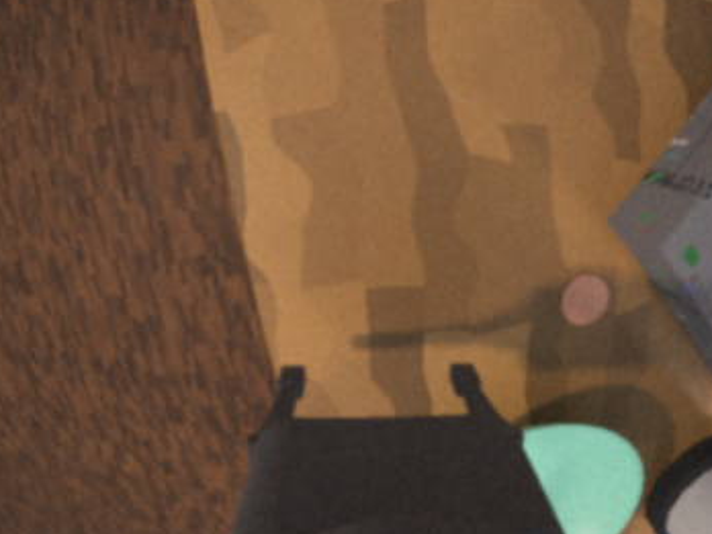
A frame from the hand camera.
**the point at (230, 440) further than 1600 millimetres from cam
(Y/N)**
N

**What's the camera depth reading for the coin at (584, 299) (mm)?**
197

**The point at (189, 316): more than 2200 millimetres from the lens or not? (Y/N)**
N

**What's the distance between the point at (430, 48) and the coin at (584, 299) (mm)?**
133

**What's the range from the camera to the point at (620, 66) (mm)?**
166

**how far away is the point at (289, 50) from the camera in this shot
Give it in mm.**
171

